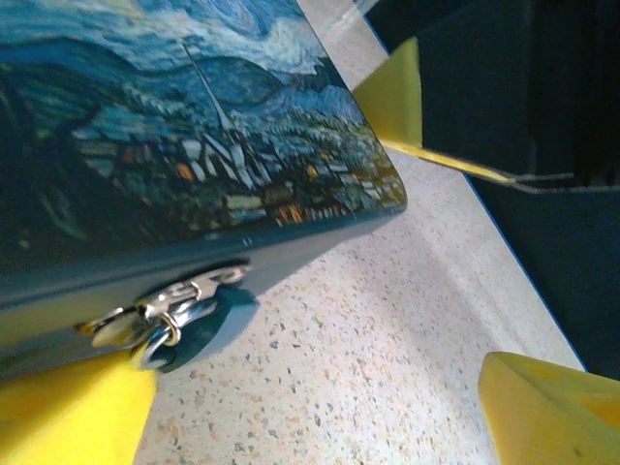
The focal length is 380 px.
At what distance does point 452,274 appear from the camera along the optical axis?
330 millimetres

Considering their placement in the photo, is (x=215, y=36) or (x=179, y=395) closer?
(x=215, y=36)

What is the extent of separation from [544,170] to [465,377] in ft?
0.608

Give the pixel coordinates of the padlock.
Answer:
(160, 315)

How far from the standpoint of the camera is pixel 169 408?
0.112 m

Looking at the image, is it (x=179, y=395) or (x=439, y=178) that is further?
(x=439, y=178)

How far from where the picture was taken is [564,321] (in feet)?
1.827

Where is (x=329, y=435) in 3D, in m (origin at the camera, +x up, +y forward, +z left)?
(-0.081, 0.149, -0.008)

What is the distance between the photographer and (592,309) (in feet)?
1.758

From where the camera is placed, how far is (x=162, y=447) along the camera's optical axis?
0.106 metres

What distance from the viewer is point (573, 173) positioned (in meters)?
0.113

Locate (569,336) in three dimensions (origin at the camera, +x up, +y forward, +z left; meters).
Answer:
(-0.156, 0.555, -0.385)

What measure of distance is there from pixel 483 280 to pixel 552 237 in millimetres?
255

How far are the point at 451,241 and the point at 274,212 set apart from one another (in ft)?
1.102

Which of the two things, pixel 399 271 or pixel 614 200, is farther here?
pixel 614 200

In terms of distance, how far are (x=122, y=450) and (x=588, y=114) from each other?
0.147 meters

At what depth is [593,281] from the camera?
532mm

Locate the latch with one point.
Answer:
(199, 288)

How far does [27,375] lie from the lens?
74mm
